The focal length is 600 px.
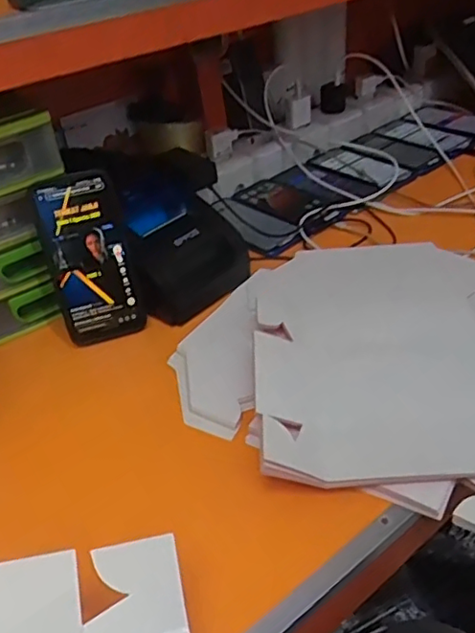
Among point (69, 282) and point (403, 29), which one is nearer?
point (69, 282)

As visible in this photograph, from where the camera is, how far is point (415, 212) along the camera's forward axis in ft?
2.610

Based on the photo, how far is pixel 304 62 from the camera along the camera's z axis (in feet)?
3.339

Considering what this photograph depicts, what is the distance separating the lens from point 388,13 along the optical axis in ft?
3.314

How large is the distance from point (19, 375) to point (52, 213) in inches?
7.20

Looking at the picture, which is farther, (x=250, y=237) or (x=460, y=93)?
(x=460, y=93)

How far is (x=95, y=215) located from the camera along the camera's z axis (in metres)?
0.605

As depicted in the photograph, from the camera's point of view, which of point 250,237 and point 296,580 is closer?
point 296,580

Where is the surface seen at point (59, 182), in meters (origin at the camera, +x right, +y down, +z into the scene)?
(-0.178, -0.134, 0.601)

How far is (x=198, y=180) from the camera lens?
78.2 centimetres

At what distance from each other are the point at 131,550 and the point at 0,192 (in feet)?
1.267

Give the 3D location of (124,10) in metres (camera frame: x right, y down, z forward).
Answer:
(-0.103, -0.279, 0.549)

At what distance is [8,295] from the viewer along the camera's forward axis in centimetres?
63.5

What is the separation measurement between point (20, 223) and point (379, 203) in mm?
465

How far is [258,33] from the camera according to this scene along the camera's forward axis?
3.035 feet

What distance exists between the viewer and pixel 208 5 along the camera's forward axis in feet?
1.982

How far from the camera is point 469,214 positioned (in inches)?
30.38

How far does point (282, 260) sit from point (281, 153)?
25.5 cm

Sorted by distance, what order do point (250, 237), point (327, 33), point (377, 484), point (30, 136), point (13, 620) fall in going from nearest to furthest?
point (13, 620), point (377, 484), point (30, 136), point (250, 237), point (327, 33)

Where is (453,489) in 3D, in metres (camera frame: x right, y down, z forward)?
(0.165, 0.133, 0.452)

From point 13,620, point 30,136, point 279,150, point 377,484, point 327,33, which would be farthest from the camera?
point 327,33

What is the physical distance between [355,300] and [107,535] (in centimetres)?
37.4

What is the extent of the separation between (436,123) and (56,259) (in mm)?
715
